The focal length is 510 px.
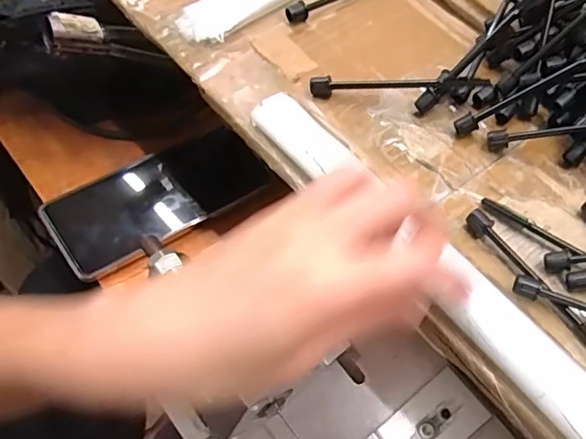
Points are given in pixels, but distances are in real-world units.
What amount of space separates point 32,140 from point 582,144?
1.382 ft

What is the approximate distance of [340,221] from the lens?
0.187m

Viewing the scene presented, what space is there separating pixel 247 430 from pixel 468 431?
13.4 centimetres

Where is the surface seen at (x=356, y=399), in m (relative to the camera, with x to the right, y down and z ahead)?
(0.040, 0.110, 0.297)

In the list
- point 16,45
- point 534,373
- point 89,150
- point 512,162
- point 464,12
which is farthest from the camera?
point 89,150

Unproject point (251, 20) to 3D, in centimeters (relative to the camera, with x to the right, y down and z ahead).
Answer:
(-2.2, -12.0, 34.3)

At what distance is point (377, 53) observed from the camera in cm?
32.8

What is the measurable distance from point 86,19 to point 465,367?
0.325 metres

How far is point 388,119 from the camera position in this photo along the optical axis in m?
0.299

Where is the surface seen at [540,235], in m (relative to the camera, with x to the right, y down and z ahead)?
(0.129, 0.008, 0.251)

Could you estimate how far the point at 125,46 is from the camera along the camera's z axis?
15.82 inches

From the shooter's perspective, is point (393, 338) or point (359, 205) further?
point (393, 338)

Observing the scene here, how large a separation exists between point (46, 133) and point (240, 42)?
0.729ft

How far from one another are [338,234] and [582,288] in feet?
0.437

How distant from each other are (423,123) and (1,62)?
12.52 inches

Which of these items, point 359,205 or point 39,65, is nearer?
point 359,205

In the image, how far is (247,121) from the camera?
0.298 m

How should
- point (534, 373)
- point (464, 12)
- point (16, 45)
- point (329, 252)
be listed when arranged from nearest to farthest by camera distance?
1. point (329, 252)
2. point (534, 373)
3. point (464, 12)
4. point (16, 45)

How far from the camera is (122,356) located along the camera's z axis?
183 mm

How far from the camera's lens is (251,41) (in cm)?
33.8

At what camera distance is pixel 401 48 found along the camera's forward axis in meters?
0.328

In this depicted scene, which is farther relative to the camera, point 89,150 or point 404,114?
point 89,150

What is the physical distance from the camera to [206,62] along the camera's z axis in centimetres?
33.1
